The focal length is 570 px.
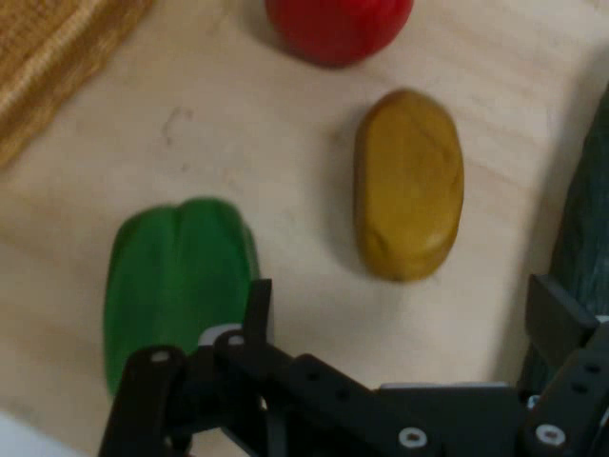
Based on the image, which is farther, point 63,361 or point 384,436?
point 63,361

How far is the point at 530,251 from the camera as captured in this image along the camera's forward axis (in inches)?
11.34

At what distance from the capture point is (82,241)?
27.1 centimetres

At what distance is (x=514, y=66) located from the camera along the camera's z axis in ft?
1.055

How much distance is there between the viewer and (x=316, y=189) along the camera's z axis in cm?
29.0

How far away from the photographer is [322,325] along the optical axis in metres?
0.270

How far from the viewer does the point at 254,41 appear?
0.313m

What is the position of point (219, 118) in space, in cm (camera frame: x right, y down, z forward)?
(-4.4, -5.7, 29.9)

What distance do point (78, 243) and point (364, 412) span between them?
0.206 metres

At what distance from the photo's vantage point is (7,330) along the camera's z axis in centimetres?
25.7

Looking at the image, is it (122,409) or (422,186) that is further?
(422,186)

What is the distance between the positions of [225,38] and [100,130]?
83 mm

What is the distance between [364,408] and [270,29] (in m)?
0.254

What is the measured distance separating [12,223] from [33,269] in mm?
25

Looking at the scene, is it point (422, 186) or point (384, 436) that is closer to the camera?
point (384, 436)

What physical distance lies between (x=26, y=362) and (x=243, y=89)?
0.168 m

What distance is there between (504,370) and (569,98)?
0.506ft

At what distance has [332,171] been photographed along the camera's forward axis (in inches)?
11.58

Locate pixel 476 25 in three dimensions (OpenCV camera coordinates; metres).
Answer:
(0.096, -0.114, 0.328)

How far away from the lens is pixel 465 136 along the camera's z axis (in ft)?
0.997

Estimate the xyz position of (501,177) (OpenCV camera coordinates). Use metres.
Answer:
(0.102, -0.026, 0.299)
